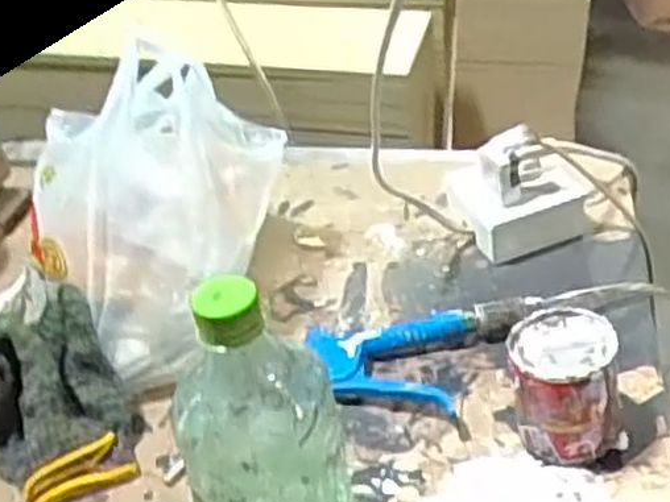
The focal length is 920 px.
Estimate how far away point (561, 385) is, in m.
0.552
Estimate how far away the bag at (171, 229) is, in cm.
72.2
